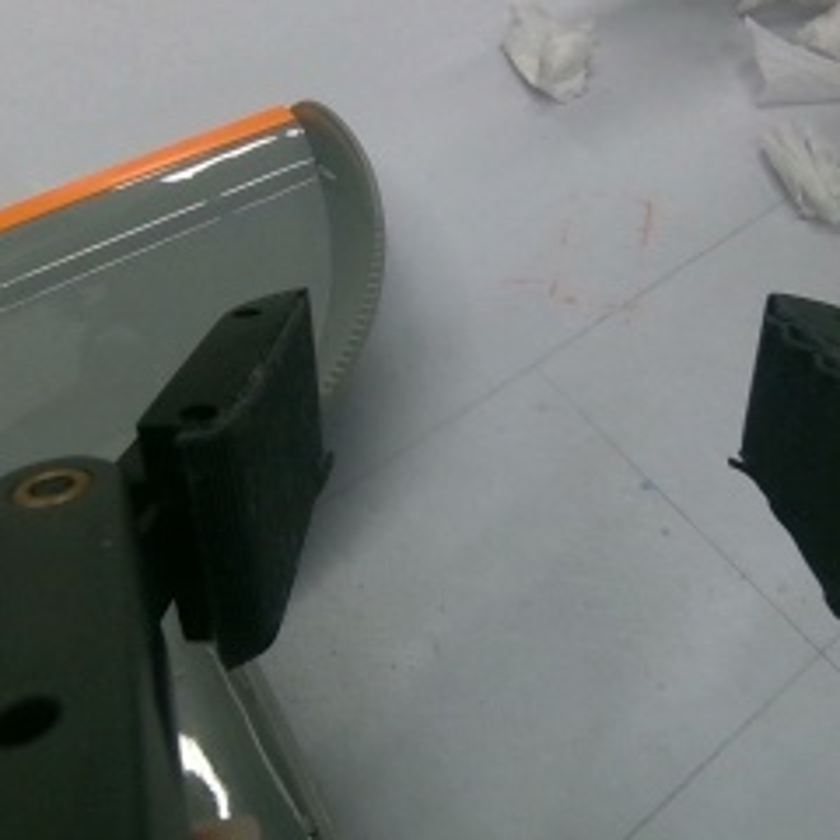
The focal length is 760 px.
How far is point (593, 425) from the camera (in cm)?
18.5
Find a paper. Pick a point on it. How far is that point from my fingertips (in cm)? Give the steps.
Where the fingertips would meet: pixel (523, 387), depth ~ 10.8 cm
Paper: pixel (547, 47), depth ~ 26.3 cm
Forward = object depth - fingertip depth = 26.3 - 10.8 = 15.5 cm
Right of the fingertips ~ 1.5 cm
Down from the fingertips ~ -12.5 cm
Distance = sqrt(forward**2 + right**2 + down**2) = sqrt(15.5**2 + 1.5**2 + (-12.5)**2) = 20.0 cm
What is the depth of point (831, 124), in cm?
24.1
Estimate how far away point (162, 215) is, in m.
0.22
